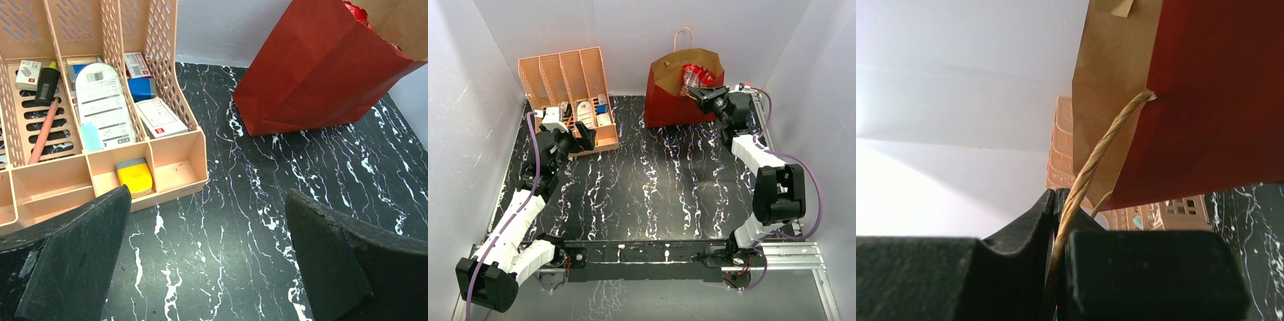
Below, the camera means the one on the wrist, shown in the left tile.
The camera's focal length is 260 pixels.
- Along the tool's pointing axis, how far past the tip is the bag located at [321, 73]?
- around 26.2 centimeters
- How far apart sideways are the gripper tips and the bag located at [321, 73], and in what direction?
- right by 16.3 centimeters
